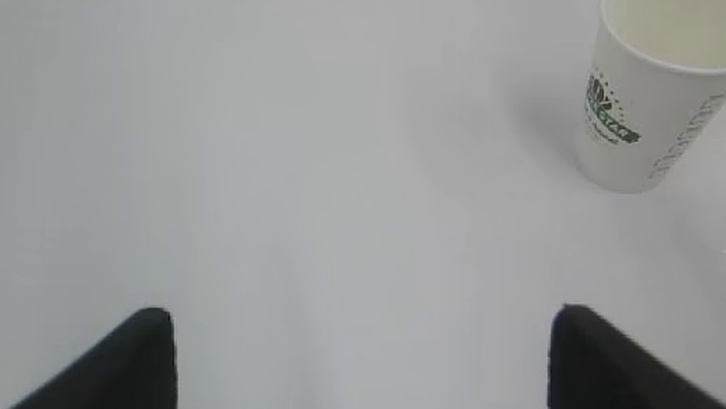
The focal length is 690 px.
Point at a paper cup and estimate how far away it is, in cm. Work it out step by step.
Pixel: (681, 37)
Endpoints: (599, 27), (708, 120)
Apparent span = √((708 - 599)² + (120 - 27)²) = 143 px
Physical span ≈ 7.8 cm
Depth = focal length · physical span / apparent span = 690 · 7.8 / 143 = 37.6 cm
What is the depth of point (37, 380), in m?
0.36
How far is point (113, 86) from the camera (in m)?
0.49
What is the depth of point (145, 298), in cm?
38.6
